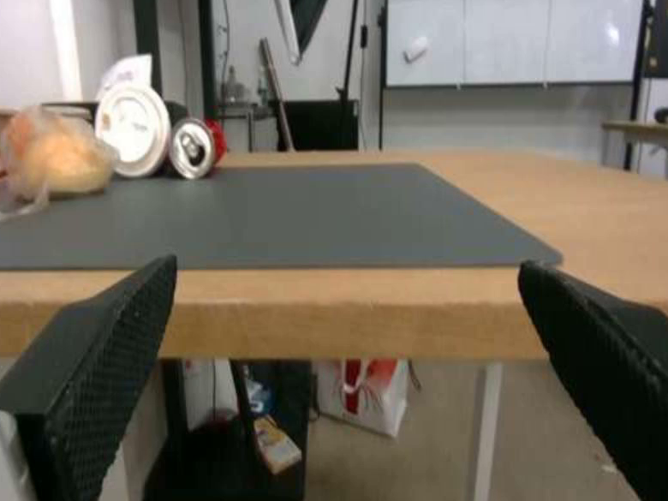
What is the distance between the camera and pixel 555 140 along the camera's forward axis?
291.0 centimetres

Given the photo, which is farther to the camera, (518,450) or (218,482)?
(518,450)

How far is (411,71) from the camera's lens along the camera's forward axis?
98.38 inches

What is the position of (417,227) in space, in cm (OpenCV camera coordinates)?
(5.2, -1.1, 26.3)

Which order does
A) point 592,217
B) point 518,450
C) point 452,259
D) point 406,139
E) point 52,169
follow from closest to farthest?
1. point 452,259
2. point 592,217
3. point 52,169
4. point 518,450
5. point 406,139

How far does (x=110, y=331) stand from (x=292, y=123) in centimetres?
279.1

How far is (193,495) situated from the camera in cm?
105.5

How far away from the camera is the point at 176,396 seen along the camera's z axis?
1.074 metres

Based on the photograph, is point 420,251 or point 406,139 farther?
point 406,139

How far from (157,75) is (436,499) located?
43.10 inches

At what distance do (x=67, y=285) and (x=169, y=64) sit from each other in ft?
3.986

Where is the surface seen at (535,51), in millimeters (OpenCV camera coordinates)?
(1171, -867, 2479)

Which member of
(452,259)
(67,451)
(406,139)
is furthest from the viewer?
(406,139)

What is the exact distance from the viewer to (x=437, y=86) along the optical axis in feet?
8.249

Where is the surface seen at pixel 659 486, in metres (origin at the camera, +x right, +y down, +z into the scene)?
(0.060, 0.033, 0.080)

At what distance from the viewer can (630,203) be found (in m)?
0.340

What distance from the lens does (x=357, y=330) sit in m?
0.174

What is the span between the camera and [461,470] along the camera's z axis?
1.267m

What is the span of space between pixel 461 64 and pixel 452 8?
240 mm

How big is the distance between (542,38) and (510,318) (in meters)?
2.723

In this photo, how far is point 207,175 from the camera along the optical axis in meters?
0.515

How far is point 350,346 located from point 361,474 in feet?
3.855

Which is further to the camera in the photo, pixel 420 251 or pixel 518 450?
pixel 518 450
